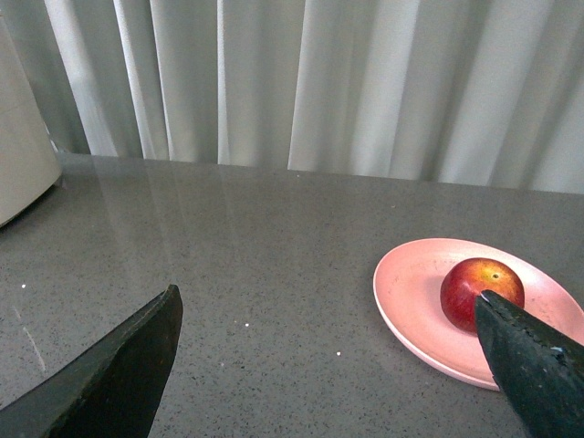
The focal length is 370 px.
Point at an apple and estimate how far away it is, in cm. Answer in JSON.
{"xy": [474, 286], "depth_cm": 36.6}
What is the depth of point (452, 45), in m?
0.592
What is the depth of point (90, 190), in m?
0.689
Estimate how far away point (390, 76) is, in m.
0.623
